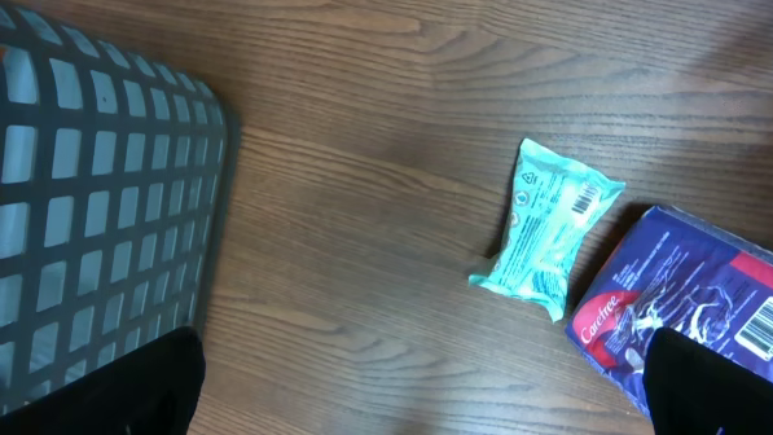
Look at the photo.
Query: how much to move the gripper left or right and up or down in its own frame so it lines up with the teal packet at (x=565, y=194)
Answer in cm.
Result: right: 11.6 centimetres, down: 6.6 centimetres
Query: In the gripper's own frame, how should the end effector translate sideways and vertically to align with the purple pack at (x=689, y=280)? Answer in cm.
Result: right: 17.0 centimetres, down: 8.5 centimetres
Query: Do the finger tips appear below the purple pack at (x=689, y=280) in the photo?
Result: yes
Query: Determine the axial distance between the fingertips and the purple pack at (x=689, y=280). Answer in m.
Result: 0.141 metres
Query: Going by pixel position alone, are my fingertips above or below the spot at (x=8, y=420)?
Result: above
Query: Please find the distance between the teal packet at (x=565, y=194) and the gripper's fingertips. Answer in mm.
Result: 263 millimetres
